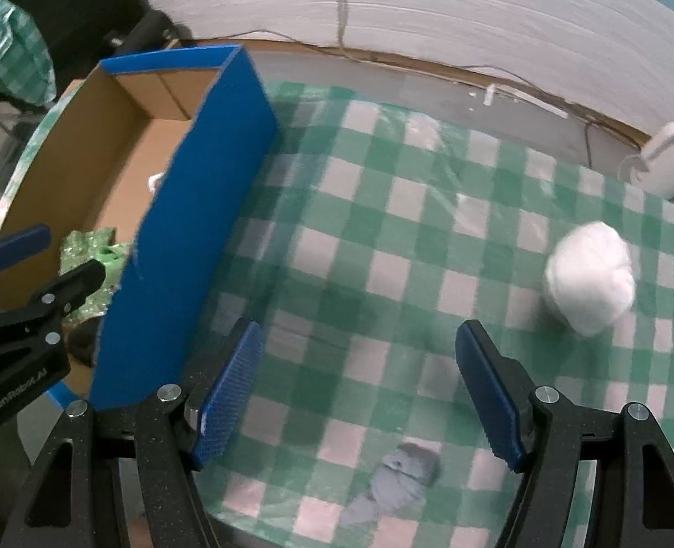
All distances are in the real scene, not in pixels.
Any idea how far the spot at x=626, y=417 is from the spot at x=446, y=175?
Approximately 25.5 centimetres

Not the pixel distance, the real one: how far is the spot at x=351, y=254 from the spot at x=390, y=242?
Approximately 3.4 centimetres

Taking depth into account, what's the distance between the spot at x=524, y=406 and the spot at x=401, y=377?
Approximately 18.7 centimetres

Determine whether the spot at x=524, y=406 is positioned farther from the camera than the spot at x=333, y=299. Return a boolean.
False

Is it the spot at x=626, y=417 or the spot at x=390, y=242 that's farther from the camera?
The spot at x=390, y=242

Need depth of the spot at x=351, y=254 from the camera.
Approximately 27.3 centimetres

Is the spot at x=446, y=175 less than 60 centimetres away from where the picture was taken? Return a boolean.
True

